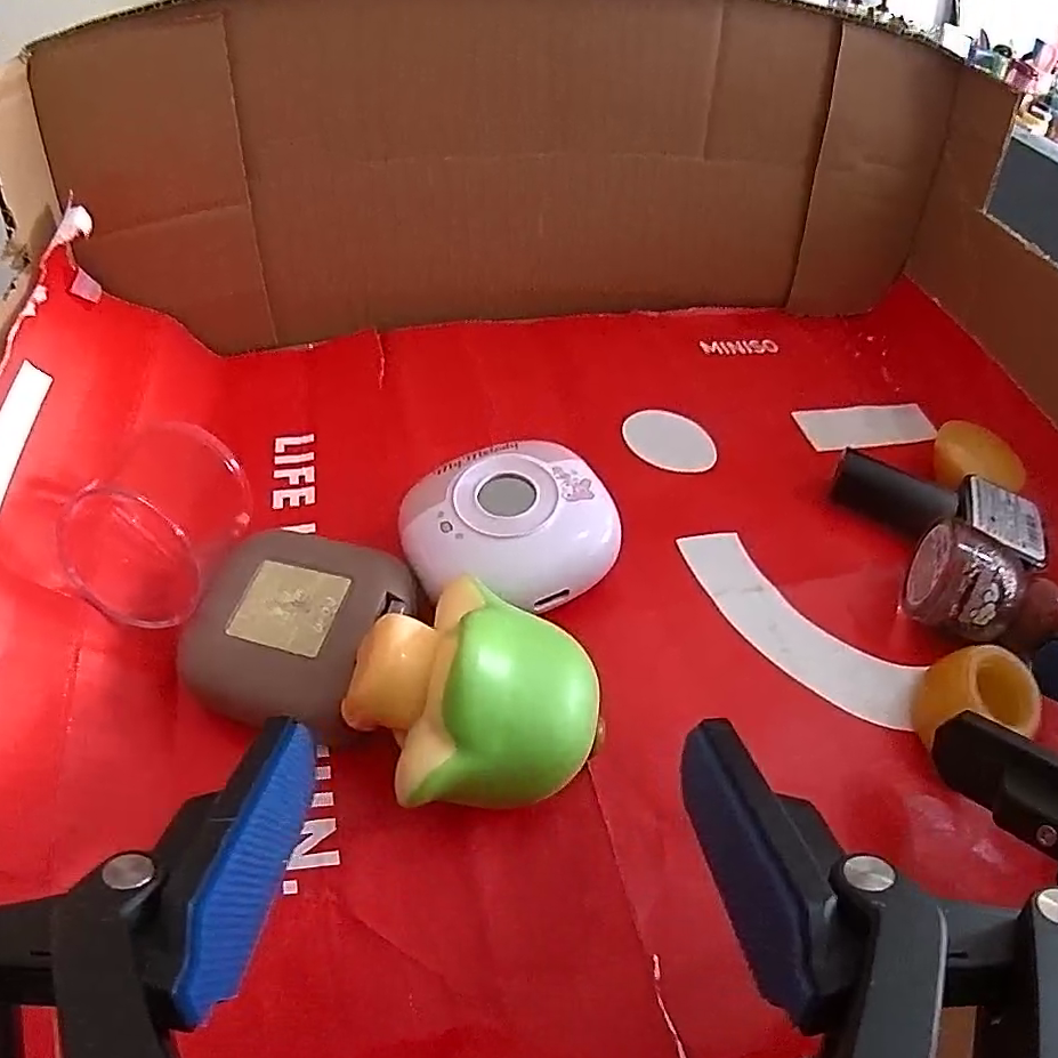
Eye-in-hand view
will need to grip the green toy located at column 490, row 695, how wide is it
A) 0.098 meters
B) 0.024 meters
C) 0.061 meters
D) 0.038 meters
D) 0.038 meters
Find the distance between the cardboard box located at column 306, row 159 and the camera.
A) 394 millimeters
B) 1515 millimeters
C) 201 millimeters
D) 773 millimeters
C) 201 millimeters
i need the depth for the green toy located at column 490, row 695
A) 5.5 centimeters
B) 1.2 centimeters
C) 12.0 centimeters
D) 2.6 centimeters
C) 12.0 centimeters
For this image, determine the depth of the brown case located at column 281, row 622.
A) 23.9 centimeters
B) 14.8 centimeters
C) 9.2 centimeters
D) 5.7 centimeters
B) 14.8 centimeters
